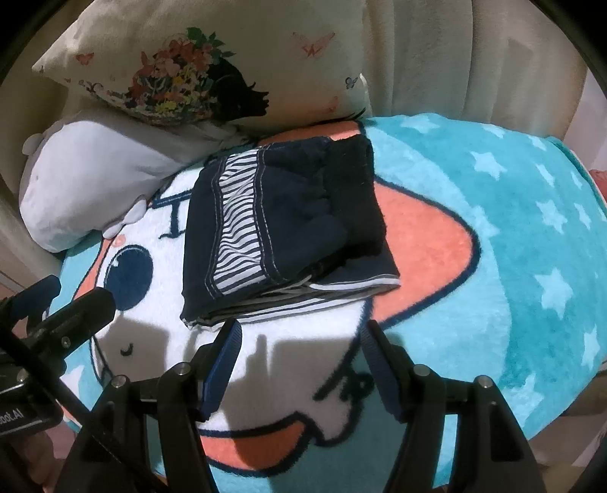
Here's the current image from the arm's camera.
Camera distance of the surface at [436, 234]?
176 mm.
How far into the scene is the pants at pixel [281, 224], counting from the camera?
145 mm.
